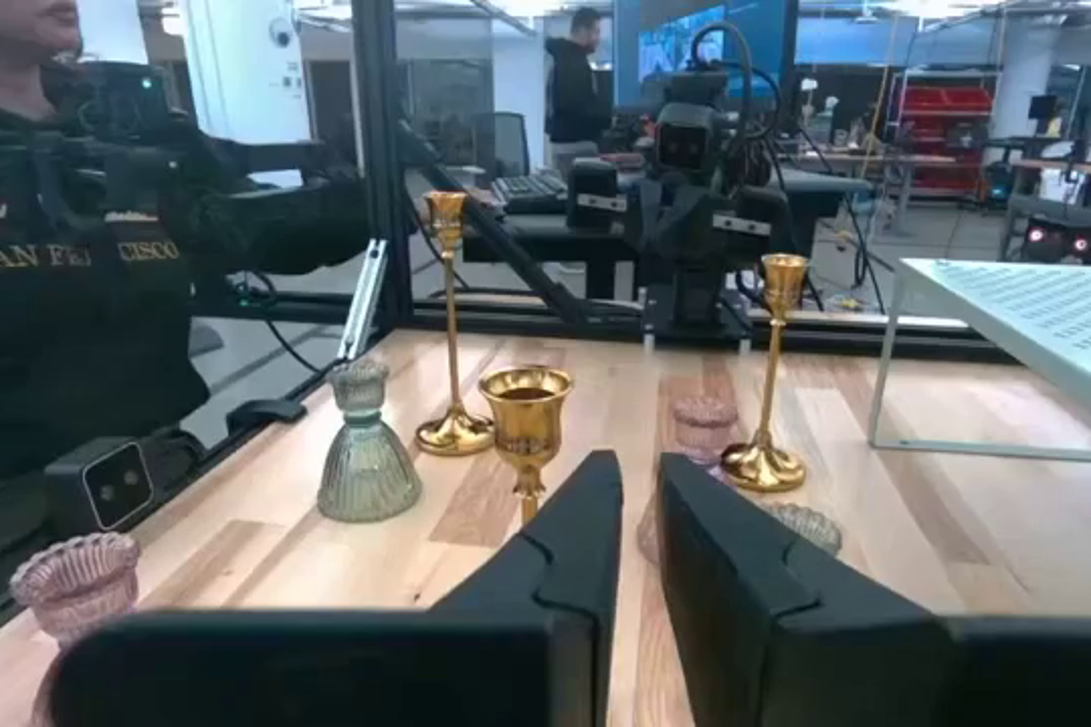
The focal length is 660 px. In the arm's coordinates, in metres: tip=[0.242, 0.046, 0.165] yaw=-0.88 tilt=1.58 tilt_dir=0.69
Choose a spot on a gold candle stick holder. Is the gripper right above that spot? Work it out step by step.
Gold candle stick holder: at (457, 435)
Spot straight below the gripper: below the image
Offset right in the image ~ -0.104 m
Offset up in the image ~ 0.370 m
Image right, in the arm's axes = (cos(yaw), sin(yaw)) = (cos(-0.88), sin(-0.88)) = (0.637, -0.771)
Image up, in the arm's axes = (-sin(yaw), cos(yaw)) = (0.771, 0.637)
Move = offset right * image right + offset up * image up = -0.104 * (0.637, -0.771) + 0.370 * (0.771, 0.637) = (0.219, 0.316) m
New position = tip + move = (0.242, 0.046) + (0.219, 0.316) = (0.461, 0.362) m
Distance to move = sqrt(0.219**2 + 0.316**2) = 0.384 m
Lined up (within 0.02 m)? 0.384 >= 0.02, so no
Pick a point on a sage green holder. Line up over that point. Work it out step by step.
Sage green holder: at (370, 487)
Spot straight below the gripper: below the image
Offset right in the image ~ -0.142 m
Offset up in the image ~ 0.273 m
Image right, in the arm's axes = (cos(yaw), sin(yaw)) = (cos(-0.88), sin(-0.88)) = (0.637, -0.771)
Image up, in the arm's axes = (-sin(yaw), cos(yaw)) = (0.771, 0.637)
Move = offset right * image right + offset up * image up = -0.142 * (0.637, -0.771) + 0.273 * (0.771, 0.637) = (0.120, 0.283) m
New position = tip + move = (0.242, 0.046) + (0.120, 0.283) = (0.362, 0.329) m
Distance to move = sqrt(0.120**2 + 0.283**2) = 0.307 m
Lined up already (within 0.02 m)? 0.307 >= 0.02, so no
